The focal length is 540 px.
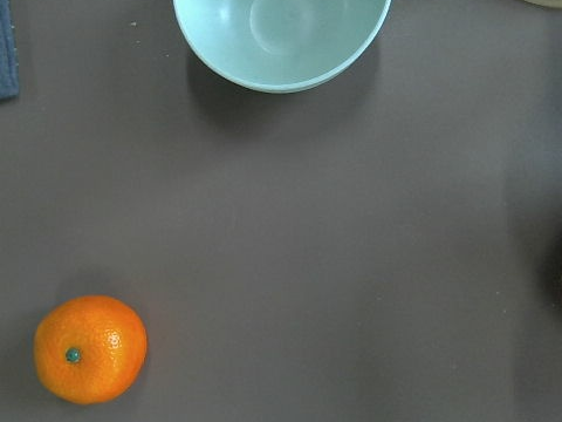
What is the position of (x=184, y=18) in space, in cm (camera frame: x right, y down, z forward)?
(-6.0, -12.0, 34.1)

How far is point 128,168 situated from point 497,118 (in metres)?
0.258

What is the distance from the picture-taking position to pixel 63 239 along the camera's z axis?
1.300 feet

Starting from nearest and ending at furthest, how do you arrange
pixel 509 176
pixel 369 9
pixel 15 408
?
pixel 369 9
pixel 509 176
pixel 15 408

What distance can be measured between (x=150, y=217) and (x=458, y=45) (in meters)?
0.244

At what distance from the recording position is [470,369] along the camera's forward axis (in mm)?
359

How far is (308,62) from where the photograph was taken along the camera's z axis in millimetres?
366

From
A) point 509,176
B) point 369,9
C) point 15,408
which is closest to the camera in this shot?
point 369,9

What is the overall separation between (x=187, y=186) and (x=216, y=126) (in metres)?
0.048

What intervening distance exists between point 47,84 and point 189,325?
0.209 metres

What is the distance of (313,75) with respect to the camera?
34.7 centimetres

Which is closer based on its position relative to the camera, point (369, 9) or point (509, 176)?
point (369, 9)

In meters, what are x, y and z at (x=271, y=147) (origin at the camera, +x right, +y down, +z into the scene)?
(-0.007, -0.045, 0.383)

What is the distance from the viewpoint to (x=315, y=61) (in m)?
0.362

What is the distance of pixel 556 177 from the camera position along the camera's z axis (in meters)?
0.361

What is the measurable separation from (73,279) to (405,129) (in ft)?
0.857

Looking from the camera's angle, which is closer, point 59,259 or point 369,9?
point 369,9

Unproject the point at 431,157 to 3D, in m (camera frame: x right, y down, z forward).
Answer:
(0.101, -0.036, 0.371)

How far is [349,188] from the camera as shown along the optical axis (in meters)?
0.376

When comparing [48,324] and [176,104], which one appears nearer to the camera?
[48,324]

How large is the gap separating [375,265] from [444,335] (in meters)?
0.065

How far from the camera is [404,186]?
372mm

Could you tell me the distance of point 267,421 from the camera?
371 millimetres
